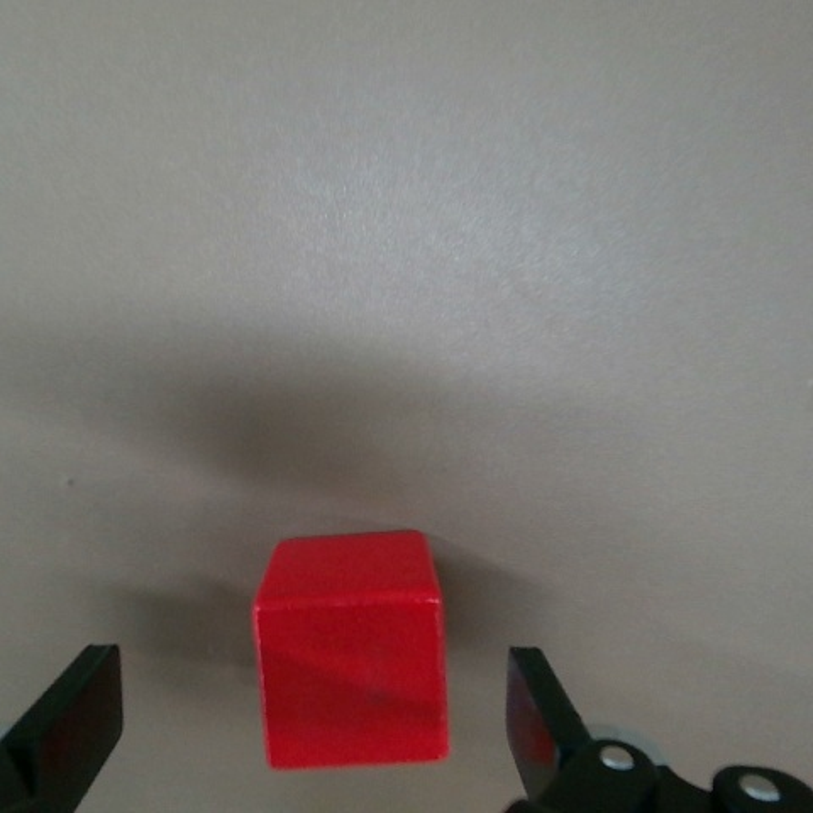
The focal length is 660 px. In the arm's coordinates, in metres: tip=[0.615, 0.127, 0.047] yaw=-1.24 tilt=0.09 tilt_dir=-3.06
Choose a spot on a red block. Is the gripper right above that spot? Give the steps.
Red block: pixel (349, 647)
Spot straight below the gripper: (318, 647)
Offset right in the picture ≈ 0.008 m
Offset up in the picture ≈ -0.001 m
Picture right, in the arm's axes = (cos(yaw), sin(yaw)) = (cos(-1.24), sin(-1.24)) = (0.325, -0.946)
Picture up, in the arm's axes = (-sin(yaw), cos(yaw)) = (0.946, 0.325)
Move = offset right × picture right + offset up × picture up = 0.008 × (0.325, -0.946) + (-0.001) × (0.946, 0.325) = (0.002, -0.008) m
New position = tip + move = (0.615, 0.127) + (0.002, -0.008) = (0.617, 0.119) m
Distance to move = √(0.002² + (-0.008)²) = 0.008 m
Lined up (within 0.02 m)? 0.008 < 0.02, so yes
